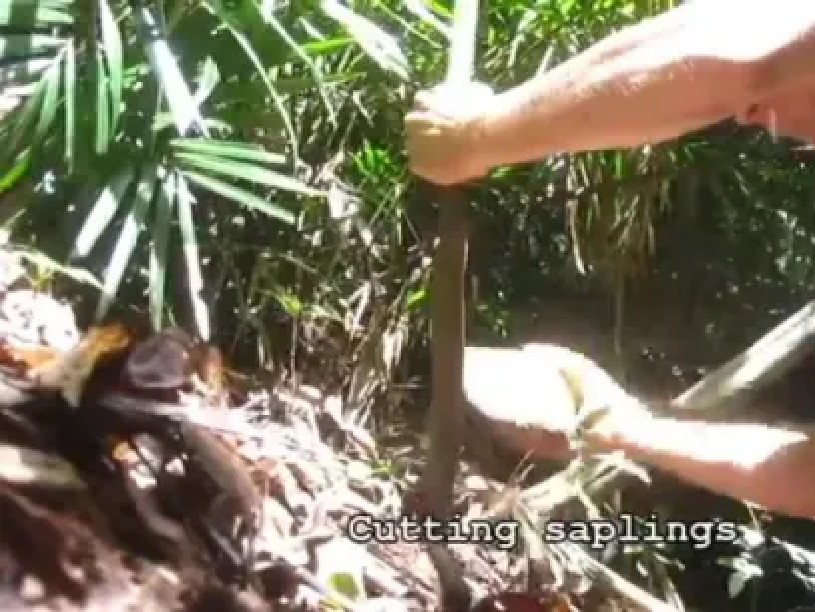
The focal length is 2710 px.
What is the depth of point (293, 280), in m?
3.24
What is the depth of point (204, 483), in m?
2.61
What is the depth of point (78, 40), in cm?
280.4
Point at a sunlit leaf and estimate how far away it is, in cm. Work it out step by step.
Location: (190, 252)
Edges: (174, 172), (206, 339)
Size in the image = √((206 − 174)² + (339 − 172)²) = 170 px
True size ≈ 18.0 cm
Distance from the camera = focal length × true size ÷ size in the image = 2710 × 18.0 ÷ 170 = 286.9 cm
